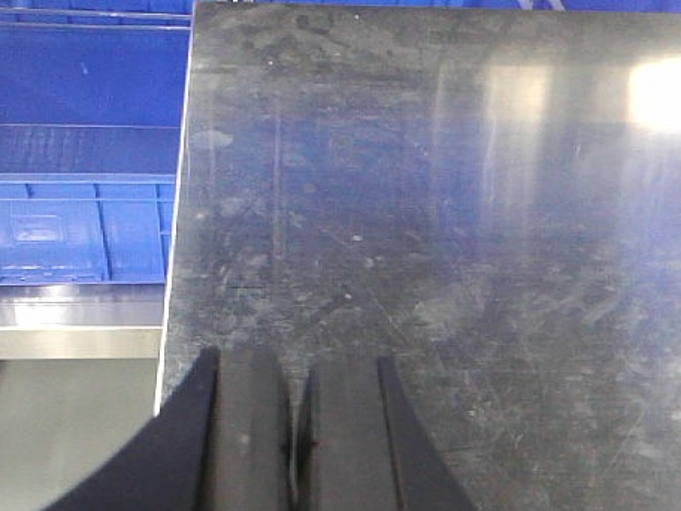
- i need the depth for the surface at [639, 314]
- 0.370 metres
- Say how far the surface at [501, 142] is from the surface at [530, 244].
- 0.087 metres
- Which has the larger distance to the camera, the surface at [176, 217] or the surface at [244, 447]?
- The surface at [176, 217]
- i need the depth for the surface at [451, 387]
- 0.328 metres
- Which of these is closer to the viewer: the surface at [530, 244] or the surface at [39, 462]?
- The surface at [530, 244]
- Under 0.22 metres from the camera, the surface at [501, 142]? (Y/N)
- N
